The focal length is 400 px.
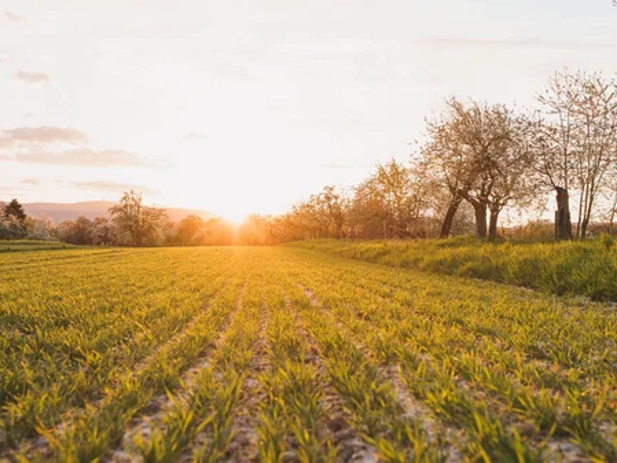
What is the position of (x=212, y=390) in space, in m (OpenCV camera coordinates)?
(-0.71, 1.19, 3.01)

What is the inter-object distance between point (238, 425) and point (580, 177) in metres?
29.2

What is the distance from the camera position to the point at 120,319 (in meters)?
5.93

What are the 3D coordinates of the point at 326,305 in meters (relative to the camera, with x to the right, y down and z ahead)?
(0.34, 1.37, 7.33)

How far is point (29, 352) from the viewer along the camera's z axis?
166 inches

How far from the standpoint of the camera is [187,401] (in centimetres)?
283

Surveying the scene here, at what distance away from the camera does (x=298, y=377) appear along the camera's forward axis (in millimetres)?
3154

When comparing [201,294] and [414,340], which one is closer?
[414,340]

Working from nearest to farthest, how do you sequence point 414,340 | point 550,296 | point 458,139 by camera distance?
point 414,340
point 550,296
point 458,139

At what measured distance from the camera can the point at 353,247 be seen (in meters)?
31.4

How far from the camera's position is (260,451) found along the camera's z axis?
2.13 metres

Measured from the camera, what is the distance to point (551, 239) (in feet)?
52.6

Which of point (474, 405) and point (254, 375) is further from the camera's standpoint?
point (254, 375)

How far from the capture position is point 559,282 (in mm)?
8688

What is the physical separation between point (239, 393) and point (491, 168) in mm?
28387

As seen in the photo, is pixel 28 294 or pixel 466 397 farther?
pixel 28 294

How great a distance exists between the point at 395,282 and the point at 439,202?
35096 millimetres

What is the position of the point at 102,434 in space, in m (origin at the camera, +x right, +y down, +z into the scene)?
(-1.14, 1.13, 2.27)

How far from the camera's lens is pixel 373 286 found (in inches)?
385

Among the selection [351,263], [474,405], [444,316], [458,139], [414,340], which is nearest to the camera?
[474,405]

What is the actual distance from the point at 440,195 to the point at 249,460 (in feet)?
120

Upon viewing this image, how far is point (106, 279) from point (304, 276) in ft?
19.1

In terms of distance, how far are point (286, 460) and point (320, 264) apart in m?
17.6
